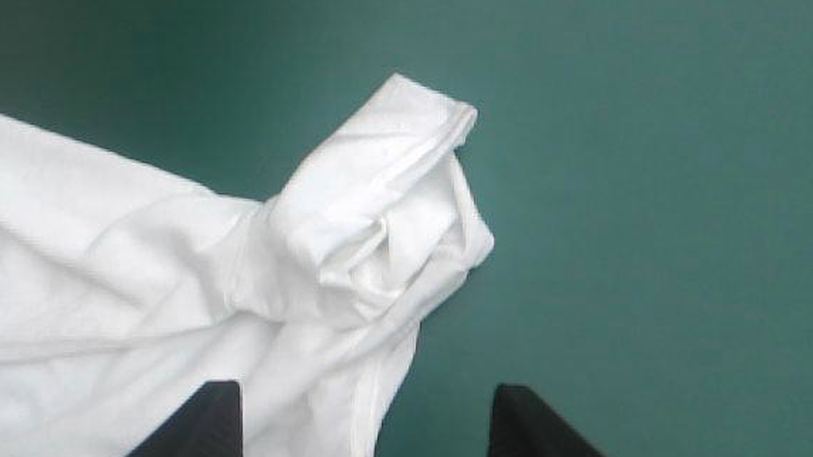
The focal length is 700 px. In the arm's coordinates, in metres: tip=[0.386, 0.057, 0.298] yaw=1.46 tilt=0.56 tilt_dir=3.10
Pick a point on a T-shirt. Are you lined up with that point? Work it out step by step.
T-shirt: pixel (63, 310)
Going straight down, the gripper lands at: (375, 405)
Error right in the image ≈ -0.154 m
Error up in the image ≈ 0.043 m
Image right, in the arm's axes = (cos(yaw), sin(yaw)) = (cos(1.46), sin(1.46)) = (0.111, 0.994)
Image up, in the arm's axes = (-sin(yaw), cos(yaw)) = (-0.994, 0.111)
Move = error right × image right + error up × image up = -0.154 × (0.111, 0.994) + 0.043 × (-0.994, 0.111) = (-0.060, -0.148) m
Goal = tip + move = (0.386, 0.057) + (-0.060, -0.148) = (0.326, -0.091) m
Length of the move = √((-0.060)² + (-0.148)²) = 0.160 m
Lined up (within 0.02 m)? 0.160 ≥ 0.02, so no
